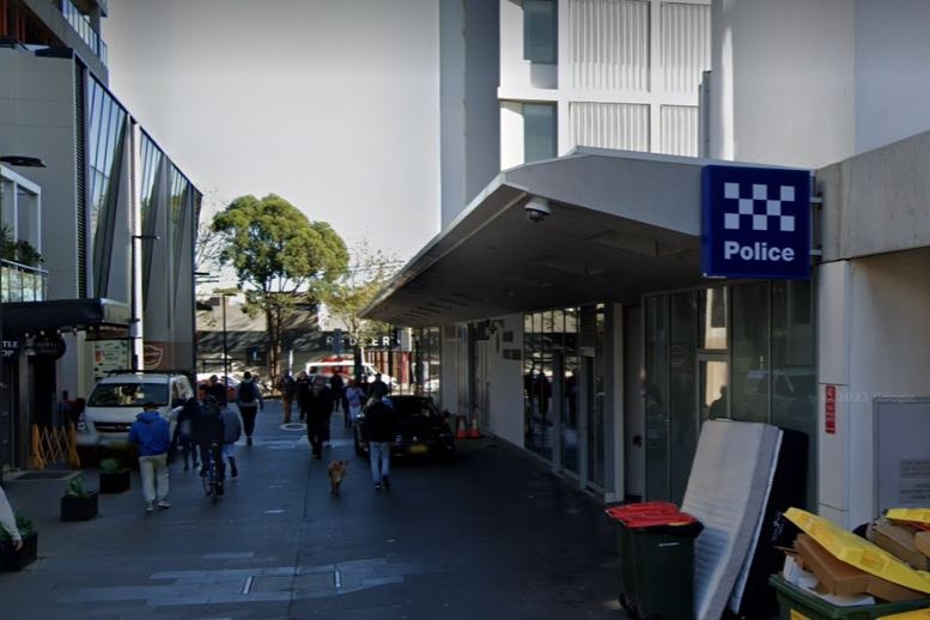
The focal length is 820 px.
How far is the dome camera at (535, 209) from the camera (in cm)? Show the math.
Endpoints: (524, 209), (551, 209)
Real size ~ 20.9 cm
Size in pixels = 551 - 524 = 27 px
Depth = focal length * real size / size in pixels = 820 * 20.9 / 27 = 634.7 cm
